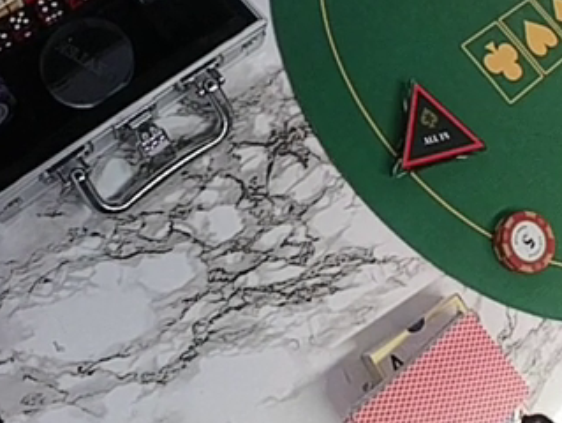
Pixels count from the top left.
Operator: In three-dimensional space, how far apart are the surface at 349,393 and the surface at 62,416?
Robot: 16.5 centimeters
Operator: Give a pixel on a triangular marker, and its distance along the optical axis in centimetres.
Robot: 434,131, 37.3 centimeters
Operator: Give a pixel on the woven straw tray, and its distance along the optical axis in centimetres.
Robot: no woven straw tray visible
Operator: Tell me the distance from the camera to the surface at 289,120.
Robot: 37.4 centimeters
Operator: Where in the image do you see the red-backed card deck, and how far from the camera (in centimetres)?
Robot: 437,404, 30.4 centimeters
